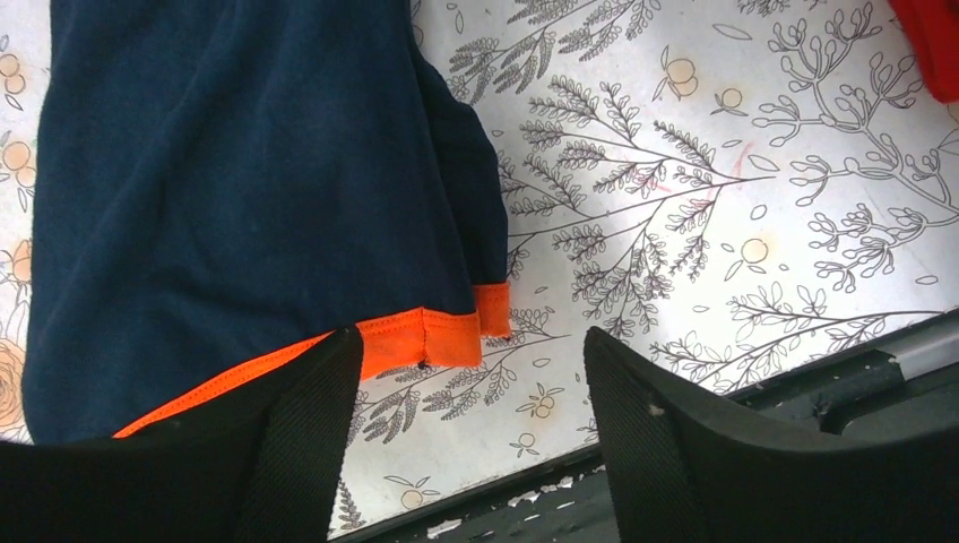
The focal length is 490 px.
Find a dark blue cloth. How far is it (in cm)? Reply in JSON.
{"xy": [270, 204], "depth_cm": 17.1}
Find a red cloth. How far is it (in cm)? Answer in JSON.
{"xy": [924, 27], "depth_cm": 15.5}
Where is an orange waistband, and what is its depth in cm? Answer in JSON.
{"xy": [421, 334], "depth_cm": 17.1}
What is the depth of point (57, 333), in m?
0.169
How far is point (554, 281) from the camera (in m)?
0.181
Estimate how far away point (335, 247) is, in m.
0.174
